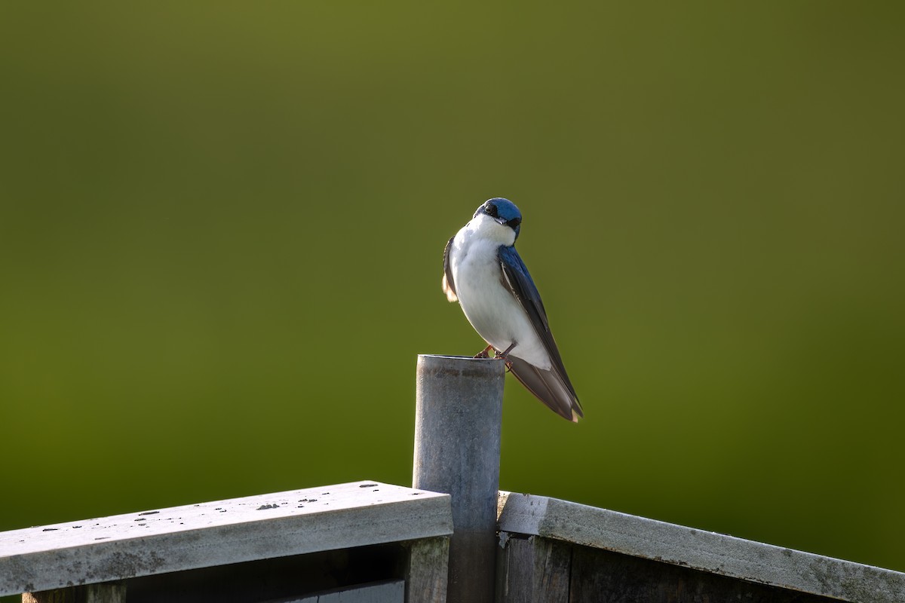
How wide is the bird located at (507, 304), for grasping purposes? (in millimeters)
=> about 40 mm
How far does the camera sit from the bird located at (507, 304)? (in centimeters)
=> about 79.1 cm
